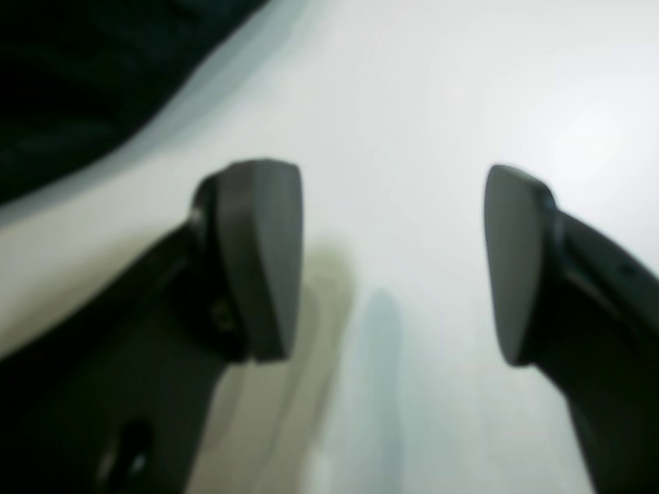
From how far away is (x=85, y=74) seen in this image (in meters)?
0.138

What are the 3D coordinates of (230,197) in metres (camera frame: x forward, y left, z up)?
(0.081, 0.016, 0.008)

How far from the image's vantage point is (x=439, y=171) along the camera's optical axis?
0.150 meters

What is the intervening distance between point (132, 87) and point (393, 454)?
132 mm

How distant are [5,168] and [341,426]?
4.76 inches

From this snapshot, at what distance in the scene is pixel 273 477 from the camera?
14.2cm

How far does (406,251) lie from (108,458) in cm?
10.1

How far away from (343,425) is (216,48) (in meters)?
0.121

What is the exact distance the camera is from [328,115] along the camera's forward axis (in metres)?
0.149

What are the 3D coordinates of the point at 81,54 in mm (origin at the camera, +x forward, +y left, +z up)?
(138, 67, 53)

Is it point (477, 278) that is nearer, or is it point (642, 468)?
point (642, 468)

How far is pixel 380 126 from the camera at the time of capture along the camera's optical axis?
5.90 inches

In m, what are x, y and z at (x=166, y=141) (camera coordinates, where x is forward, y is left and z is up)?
(0.148, 0.047, 0.032)

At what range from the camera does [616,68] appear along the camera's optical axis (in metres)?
0.156

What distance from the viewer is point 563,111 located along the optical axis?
0.504 feet

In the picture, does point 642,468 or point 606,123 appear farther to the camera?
point 606,123

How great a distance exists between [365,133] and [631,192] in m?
0.096

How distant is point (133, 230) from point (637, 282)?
0.431 feet

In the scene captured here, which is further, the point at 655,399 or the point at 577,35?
the point at 577,35

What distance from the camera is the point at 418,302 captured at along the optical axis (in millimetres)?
146

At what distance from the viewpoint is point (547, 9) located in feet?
0.510
